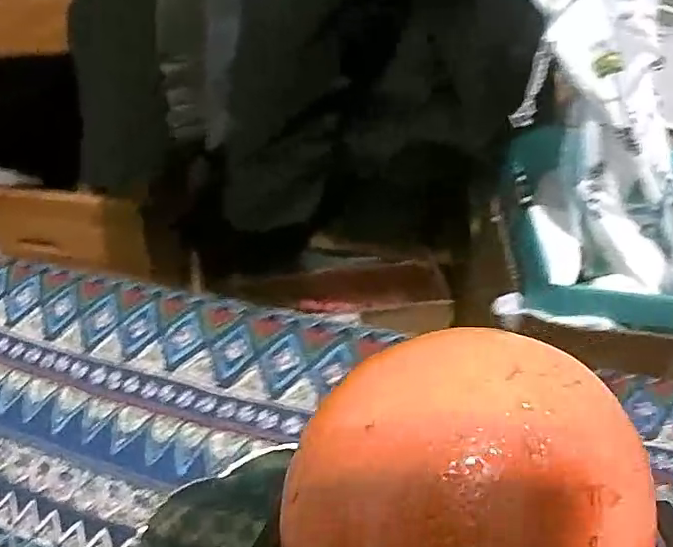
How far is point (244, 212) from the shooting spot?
0.58 m

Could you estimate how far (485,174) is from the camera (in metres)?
0.63

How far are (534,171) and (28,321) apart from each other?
0.51 metres

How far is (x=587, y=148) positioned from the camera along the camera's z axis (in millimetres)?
526

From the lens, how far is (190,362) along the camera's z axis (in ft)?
1.31

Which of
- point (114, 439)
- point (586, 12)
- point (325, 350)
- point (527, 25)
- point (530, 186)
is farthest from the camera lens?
point (530, 186)

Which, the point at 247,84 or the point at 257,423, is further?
the point at 247,84

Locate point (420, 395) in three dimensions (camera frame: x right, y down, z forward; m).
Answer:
(0.011, 0.017, 0.083)

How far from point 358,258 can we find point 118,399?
1.664 feet

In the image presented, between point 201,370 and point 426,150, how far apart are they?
0.35 metres

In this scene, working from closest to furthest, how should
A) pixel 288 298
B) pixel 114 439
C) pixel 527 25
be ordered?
pixel 114 439 → pixel 527 25 → pixel 288 298

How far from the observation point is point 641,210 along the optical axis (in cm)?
55.1

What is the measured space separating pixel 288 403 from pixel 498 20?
389mm

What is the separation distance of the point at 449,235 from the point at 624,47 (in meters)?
0.33

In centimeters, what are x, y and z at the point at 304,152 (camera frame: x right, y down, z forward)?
(-3.2, -11.2, 56.1)

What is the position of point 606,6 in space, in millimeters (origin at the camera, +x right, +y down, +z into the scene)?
(236, -258, 494)

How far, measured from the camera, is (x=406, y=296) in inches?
30.99

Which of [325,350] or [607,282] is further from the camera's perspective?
[607,282]

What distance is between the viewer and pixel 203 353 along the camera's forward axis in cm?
40.4

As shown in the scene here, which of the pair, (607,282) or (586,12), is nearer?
(586,12)

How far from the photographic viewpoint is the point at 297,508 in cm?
8.3

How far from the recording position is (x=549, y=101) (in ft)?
2.17

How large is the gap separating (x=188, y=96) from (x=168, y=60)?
4.2cm
